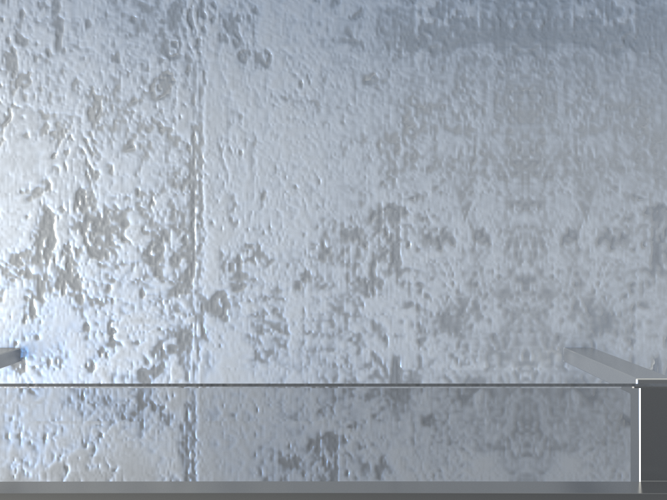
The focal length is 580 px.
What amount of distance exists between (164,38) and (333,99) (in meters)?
0.20

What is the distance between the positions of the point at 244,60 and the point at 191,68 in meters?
0.06

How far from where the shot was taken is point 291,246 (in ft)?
2.09

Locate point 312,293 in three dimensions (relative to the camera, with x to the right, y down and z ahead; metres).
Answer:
(-0.02, 0.05, 0.64)

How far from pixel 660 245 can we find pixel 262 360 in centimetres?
46

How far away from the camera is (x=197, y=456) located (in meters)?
0.45

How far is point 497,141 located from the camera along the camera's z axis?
2.09 ft

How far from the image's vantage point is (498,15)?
637mm

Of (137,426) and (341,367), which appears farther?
(341,367)

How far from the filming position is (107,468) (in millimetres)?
447

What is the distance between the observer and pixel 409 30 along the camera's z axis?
2.09 ft

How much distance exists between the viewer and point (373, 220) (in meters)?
0.64

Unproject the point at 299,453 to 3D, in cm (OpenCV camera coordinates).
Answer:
(-3, 16, 45)

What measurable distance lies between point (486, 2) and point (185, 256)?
434 millimetres

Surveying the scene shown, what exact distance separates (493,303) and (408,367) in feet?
0.39

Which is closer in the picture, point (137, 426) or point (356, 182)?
point (137, 426)

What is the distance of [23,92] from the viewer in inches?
25.1

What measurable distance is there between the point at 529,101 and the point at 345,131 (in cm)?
21

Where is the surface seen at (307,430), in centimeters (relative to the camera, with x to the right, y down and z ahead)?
(-2, 14, 45)

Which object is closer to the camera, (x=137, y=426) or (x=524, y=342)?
(x=137, y=426)

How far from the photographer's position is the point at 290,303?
2.09 ft
